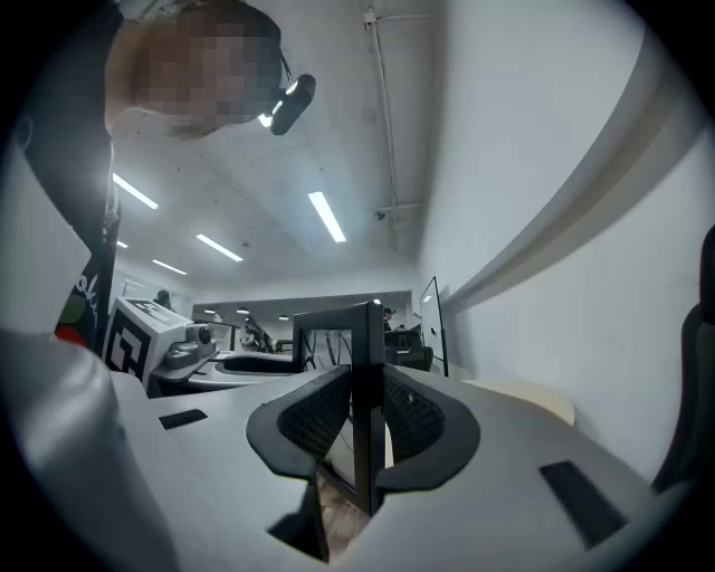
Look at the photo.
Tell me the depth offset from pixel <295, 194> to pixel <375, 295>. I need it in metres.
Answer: About 1.63 metres further away.
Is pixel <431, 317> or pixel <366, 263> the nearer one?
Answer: pixel <431, 317>
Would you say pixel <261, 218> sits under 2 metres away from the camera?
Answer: No
